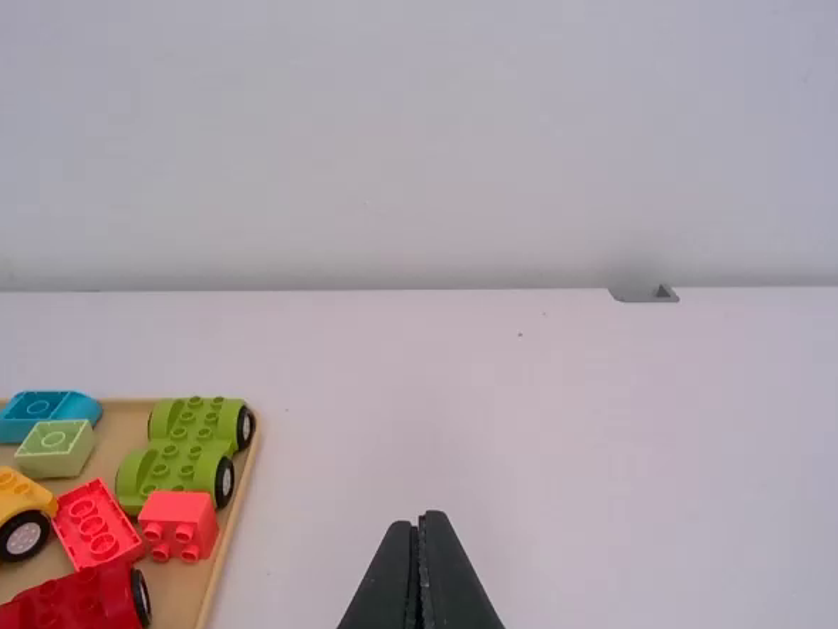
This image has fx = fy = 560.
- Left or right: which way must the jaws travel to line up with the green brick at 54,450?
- left
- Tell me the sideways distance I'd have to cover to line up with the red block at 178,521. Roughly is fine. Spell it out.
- left twelve centimetres
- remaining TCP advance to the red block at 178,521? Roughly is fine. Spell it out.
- fifteen centimetres
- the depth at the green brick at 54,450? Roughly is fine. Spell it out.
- thirty-four centimetres
